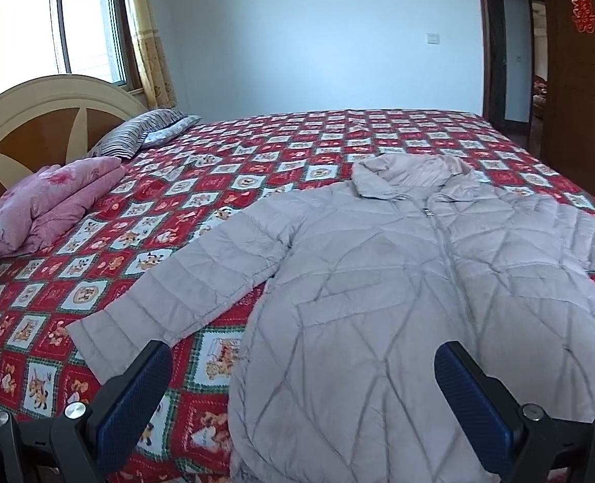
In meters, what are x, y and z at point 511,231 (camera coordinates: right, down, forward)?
(0.309, -0.018, 0.381)

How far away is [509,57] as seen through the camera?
297.3 centimetres

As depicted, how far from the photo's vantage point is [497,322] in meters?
0.273

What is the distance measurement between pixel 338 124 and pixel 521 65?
3849 mm

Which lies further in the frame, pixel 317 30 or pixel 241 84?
pixel 241 84

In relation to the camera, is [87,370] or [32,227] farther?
[32,227]

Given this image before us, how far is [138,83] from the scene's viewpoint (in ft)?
5.888

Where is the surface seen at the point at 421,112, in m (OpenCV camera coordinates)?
(0.622, -0.658, 1.416)

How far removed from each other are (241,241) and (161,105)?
6.028ft

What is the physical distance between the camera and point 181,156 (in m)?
1.142

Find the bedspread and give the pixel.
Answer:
(300, 140)

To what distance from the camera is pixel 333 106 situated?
234.4 cm

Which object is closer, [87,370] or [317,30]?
[87,370]

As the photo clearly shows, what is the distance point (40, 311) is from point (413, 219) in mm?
670

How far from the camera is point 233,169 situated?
88.8 cm

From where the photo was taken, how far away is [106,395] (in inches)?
2.78

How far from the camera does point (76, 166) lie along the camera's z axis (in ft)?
2.680

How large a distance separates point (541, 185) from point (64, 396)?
1046 millimetres
